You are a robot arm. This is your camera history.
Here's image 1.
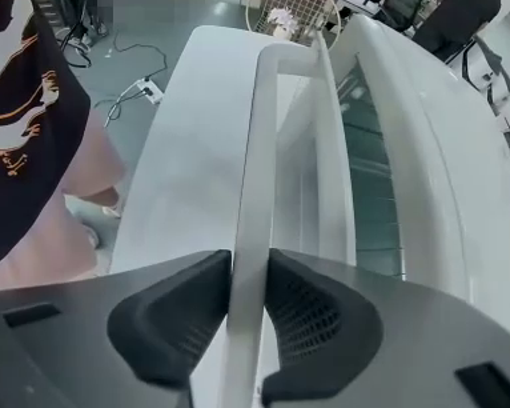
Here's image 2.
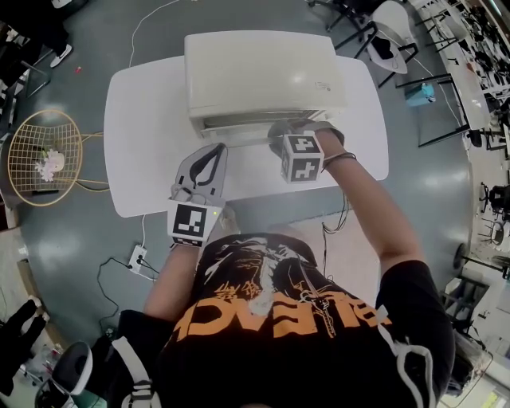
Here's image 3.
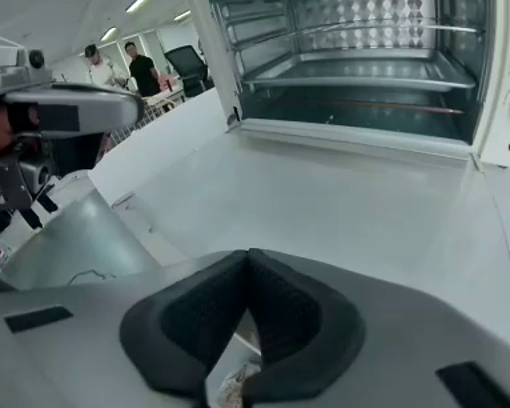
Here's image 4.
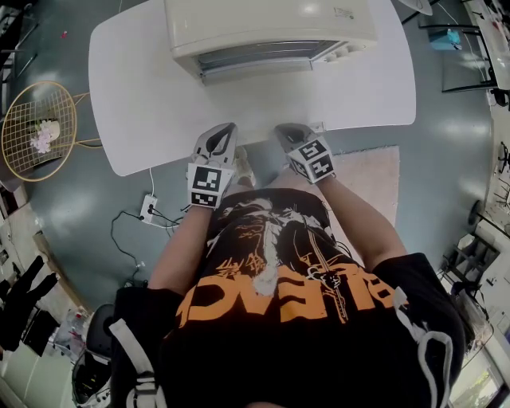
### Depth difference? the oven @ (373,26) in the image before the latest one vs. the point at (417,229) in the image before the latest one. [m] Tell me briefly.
It's 0.103 m deeper.

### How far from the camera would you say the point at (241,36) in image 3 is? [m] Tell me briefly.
Depth: 0.244 m.

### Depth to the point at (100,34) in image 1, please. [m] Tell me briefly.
Somewhere near 1.102 m.

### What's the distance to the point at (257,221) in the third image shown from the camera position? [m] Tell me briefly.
I'd estimate 0.208 m.

